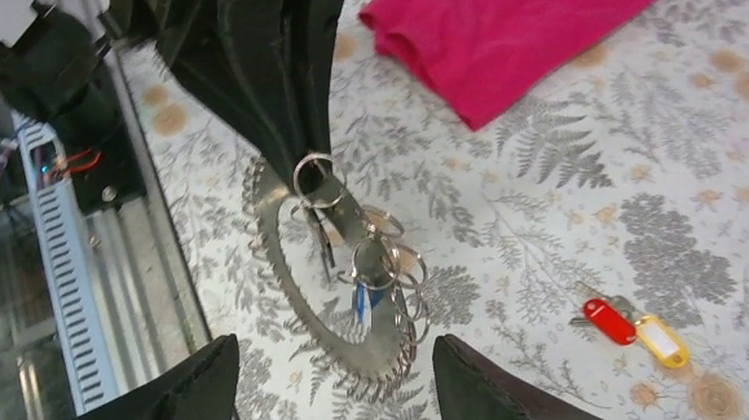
Question: Is the yellow tag near x=655, y=335 outside the sphere of radius 83 cm centered on the gripper fingertips? (Y/N)
Answer: N

Question: Should the robot shift its gripper right or left to make more space between the gripper and the red tag near x=609, y=322?
Answer: left

